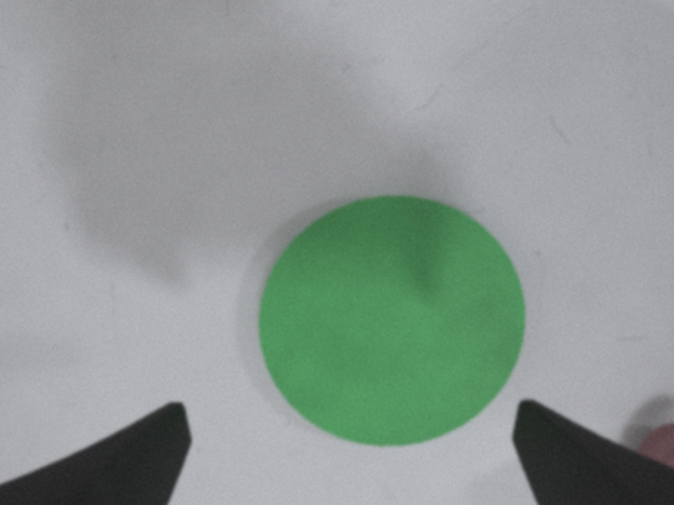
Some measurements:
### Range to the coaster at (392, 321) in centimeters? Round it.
The camera is 15 cm from the coaster at (392, 321).

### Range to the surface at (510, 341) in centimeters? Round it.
The camera is 14 cm from the surface at (510, 341).

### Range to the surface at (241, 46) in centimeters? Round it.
The camera is 13 cm from the surface at (241, 46).

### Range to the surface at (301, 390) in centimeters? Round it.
The camera is 15 cm from the surface at (301, 390).

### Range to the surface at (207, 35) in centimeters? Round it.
The camera is 13 cm from the surface at (207, 35).

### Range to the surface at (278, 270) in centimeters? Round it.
The camera is 14 cm from the surface at (278, 270).

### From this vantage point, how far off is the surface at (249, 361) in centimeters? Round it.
Maybe 16 cm.

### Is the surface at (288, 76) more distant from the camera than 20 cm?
No.

